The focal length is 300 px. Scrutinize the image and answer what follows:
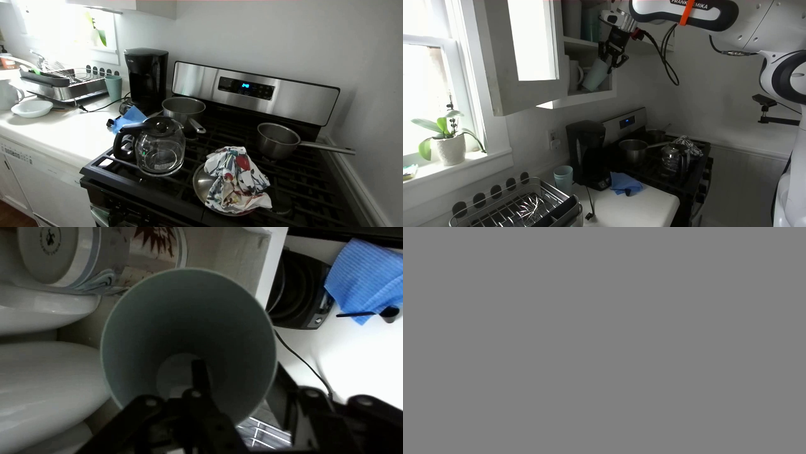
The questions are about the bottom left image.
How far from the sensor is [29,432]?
0.241 m

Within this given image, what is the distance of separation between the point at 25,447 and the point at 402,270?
0.693 metres

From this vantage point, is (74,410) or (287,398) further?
(74,410)

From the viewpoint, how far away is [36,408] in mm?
242

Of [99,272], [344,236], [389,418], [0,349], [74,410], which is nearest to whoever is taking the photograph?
[389,418]

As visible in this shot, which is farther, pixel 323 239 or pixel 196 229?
pixel 323 239

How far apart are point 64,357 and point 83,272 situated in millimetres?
113

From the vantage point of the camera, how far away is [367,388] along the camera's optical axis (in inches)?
26.67

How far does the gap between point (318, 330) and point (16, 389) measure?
2.083 ft

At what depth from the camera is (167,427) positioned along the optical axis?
0.117m

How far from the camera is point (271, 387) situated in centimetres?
15.3

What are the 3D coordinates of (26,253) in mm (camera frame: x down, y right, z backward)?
(-63, -126, -210)

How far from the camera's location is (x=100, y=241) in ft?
0.644

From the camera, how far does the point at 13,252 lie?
23.1 centimetres

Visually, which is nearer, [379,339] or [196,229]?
[196,229]

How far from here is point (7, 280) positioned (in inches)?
8.63

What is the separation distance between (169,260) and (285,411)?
16.6cm

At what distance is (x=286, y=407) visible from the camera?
0.451ft

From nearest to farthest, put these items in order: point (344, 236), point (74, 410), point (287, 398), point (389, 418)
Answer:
point (389, 418) < point (287, 398) < point (74, 410) < point (344, 236)

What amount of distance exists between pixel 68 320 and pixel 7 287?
0.095 metres

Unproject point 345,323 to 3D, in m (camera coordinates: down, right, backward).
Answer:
(-0.038, 0.312, -0.684)

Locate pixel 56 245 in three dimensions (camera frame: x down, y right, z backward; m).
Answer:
(-0.064, -0.097, -0.196)

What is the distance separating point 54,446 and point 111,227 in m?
0.202
